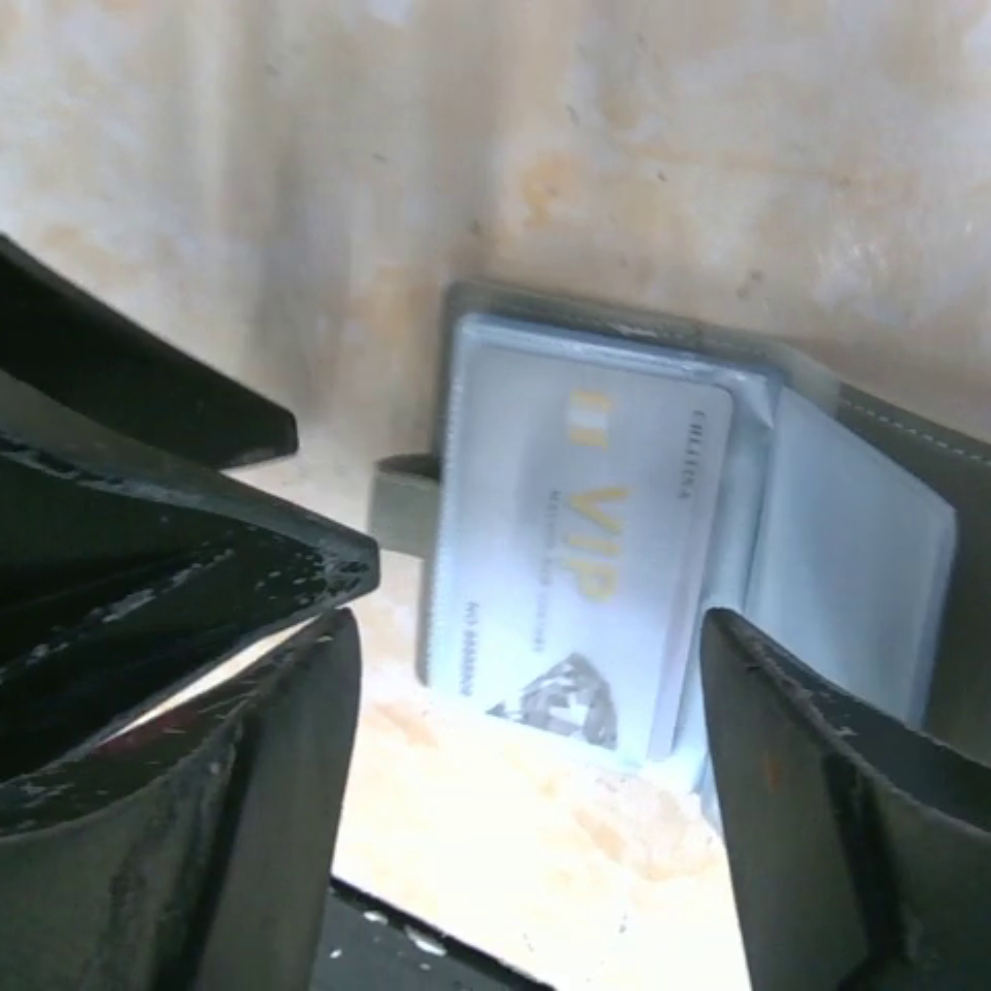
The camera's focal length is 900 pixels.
How far forward must the end effector still travel before its fingertips come level with the silver-grey credit card at 587,442? Report lengths in inches.
=> 1.7
need to line the fingers up with the silver-grey credit card at 587,442, which way, left or right?
=> right
